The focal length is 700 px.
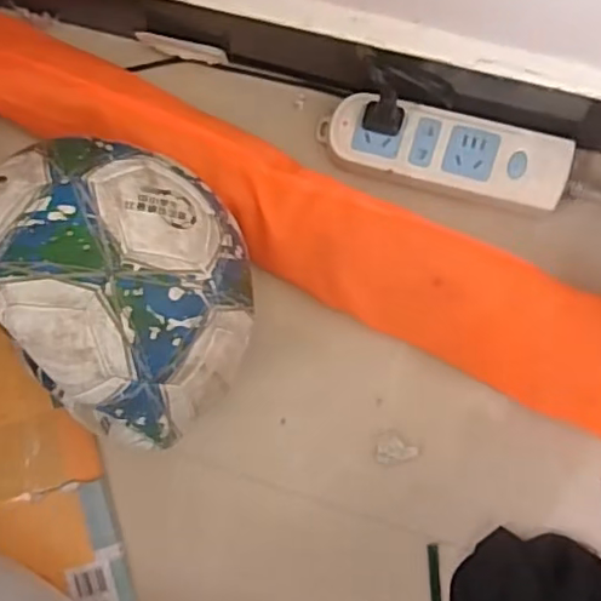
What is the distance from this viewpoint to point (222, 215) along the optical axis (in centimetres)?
44.9

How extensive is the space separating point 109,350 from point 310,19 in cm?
25.6

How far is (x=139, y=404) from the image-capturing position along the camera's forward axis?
0.399 m

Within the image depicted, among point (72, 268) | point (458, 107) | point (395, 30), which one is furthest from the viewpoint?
point (458, 107)

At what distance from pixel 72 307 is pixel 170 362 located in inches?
2.51

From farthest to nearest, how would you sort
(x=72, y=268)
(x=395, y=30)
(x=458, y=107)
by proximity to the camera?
(x=458, y=107) → (x=395, y=30) → (x=72, y=268)

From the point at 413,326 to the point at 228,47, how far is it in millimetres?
252

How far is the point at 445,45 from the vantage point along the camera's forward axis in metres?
0.482

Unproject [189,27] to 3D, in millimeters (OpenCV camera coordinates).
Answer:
(-86, -205, 551)

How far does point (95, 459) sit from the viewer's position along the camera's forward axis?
1.794 ft

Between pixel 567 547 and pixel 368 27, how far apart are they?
38.6 cm

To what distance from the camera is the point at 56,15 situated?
57.6 cm

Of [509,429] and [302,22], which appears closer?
[302,22]

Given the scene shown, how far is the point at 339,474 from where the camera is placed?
0.547 m

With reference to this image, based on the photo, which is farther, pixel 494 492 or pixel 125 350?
pixel 494 492

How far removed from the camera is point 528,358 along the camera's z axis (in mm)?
498

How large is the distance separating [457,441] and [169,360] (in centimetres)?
25.9

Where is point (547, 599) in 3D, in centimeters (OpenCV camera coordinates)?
(18.0, 22.0, 51.6)

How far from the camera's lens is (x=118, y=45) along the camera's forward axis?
0.594 meters

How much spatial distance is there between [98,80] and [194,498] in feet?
1.075

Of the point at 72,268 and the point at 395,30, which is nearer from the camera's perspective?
the point at 72,268

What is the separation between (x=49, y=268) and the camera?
1.209 ft

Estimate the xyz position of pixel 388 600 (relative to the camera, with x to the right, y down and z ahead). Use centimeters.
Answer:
(6.8, 23.4, 53.5)
